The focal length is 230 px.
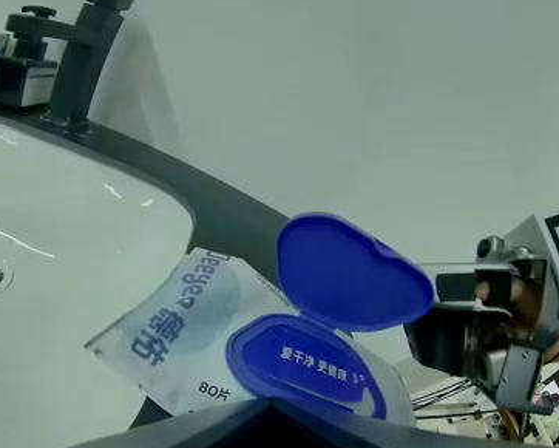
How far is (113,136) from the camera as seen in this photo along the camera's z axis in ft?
0.947

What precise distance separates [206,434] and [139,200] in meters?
0.253

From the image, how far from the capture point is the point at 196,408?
0.082 meters

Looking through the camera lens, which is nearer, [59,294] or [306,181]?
[59,294]

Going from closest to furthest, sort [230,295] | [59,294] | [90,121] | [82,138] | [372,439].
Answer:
[372,439]
[230,295]
[59,294]
[82,138]
[90,121]

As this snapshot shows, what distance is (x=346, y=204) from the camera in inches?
16.59

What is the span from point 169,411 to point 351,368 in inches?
4.39

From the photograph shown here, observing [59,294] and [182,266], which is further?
[59,294]

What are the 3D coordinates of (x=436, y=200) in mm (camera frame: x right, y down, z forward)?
(316, -62, 441)

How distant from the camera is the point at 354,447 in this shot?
4.9 cm

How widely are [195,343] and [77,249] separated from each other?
0.239 m

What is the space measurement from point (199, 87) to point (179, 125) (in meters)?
0.060

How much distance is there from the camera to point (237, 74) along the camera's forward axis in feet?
1.002

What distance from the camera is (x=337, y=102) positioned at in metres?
0.340

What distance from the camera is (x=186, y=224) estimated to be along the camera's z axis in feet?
0.747

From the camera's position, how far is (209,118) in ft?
1.068

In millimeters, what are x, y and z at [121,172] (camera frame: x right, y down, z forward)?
(-178, -68, 242)
